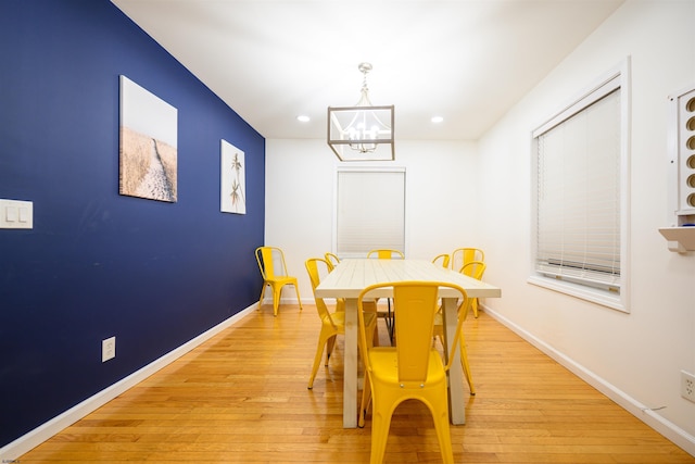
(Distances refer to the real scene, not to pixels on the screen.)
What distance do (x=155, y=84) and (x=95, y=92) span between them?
1.93 feet

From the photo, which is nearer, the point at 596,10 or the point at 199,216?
the point at 596,10

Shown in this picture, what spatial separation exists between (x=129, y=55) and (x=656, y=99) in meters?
3.32

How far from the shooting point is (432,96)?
307cm

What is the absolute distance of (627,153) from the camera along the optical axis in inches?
69.5

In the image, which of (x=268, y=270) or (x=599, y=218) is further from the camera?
(x=268, y=270)

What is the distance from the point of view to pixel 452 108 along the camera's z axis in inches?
132

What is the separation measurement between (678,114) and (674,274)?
82 cm

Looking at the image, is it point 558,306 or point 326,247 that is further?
point 326,247

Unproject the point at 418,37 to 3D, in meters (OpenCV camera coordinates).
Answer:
(0.54, -1.47, 2.14)

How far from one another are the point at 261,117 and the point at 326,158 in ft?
3.89

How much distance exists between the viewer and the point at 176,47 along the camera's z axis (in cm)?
230

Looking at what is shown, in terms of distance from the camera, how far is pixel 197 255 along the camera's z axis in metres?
2.76

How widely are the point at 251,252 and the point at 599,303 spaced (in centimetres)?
380

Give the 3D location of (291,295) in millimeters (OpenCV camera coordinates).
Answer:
(-895, 1008, 4531)

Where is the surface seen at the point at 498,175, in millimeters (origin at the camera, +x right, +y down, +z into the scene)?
(1974, -736, 3691)

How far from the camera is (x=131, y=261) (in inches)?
78.2

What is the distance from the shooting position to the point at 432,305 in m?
1.14

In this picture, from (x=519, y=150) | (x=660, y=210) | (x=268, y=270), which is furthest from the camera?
(x=268, y=270)

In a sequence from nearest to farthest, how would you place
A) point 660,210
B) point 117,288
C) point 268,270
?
point 660,210, point 117,288, point 268,270

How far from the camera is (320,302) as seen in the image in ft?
6.32

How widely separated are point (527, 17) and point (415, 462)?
278cm

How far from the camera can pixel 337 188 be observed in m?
4.57
